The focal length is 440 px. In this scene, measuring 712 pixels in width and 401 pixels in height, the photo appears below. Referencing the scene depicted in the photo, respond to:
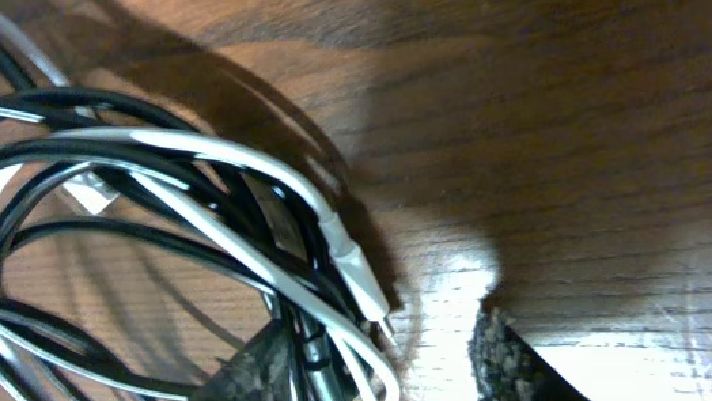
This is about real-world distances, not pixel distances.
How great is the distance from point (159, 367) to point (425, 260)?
0.115 meters

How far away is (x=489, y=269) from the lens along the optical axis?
0.291 ft

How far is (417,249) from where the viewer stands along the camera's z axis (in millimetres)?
94

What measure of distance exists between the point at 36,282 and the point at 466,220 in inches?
6.51

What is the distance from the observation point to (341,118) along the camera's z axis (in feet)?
0.291

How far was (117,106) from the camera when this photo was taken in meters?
0.094

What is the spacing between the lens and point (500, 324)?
8.7 centimetres

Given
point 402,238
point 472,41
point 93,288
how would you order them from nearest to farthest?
1. point 472,41
2. point 402,238
3. point 93,288

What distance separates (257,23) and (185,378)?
12.3 cm

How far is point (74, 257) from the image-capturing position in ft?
0.491

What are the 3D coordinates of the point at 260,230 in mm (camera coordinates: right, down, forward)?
(-20, 6, 92)

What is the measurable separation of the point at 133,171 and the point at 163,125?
0.57 inches

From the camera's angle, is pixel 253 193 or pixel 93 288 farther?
pixel 93 288

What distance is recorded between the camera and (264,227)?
9.3 cm

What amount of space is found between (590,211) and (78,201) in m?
0.131

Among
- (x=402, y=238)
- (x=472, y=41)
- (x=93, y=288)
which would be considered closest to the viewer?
(x=472, y=41)

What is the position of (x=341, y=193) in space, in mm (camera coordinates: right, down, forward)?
(-3, -1, 96)

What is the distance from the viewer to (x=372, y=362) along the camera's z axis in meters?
0.096

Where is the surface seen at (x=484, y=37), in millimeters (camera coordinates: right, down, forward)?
(21, -27, 72)

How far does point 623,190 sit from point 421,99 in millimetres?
38

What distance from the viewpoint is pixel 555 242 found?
0.081 metres

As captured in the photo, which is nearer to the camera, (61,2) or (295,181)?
(295,181)
